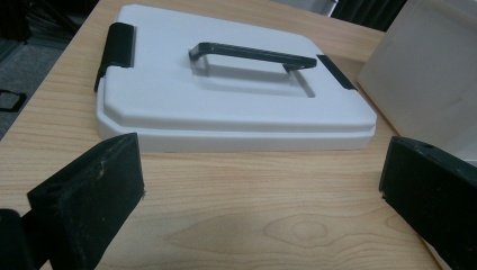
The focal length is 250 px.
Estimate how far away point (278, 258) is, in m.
0.139
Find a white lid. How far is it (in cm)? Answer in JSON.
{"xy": [225, 95], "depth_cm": 18.7}
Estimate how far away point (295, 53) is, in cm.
27.8
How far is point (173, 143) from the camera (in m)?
0.166
